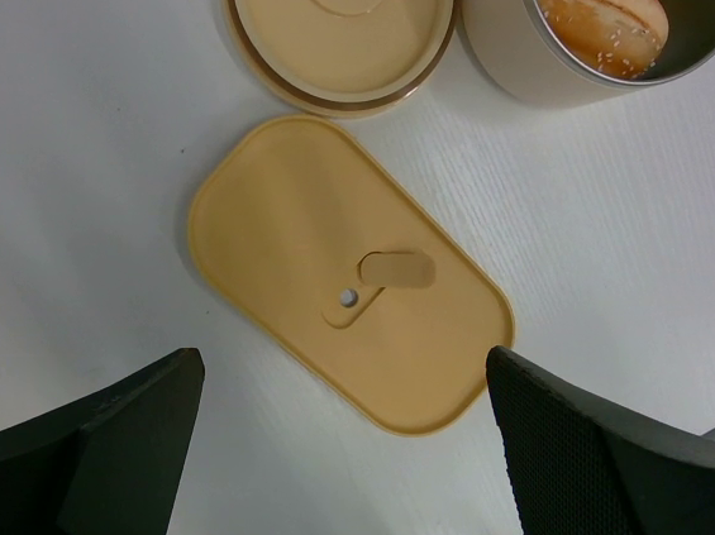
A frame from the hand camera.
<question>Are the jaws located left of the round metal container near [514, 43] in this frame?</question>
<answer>yes</answer>
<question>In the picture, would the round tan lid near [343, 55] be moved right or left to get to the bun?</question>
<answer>right</answer>
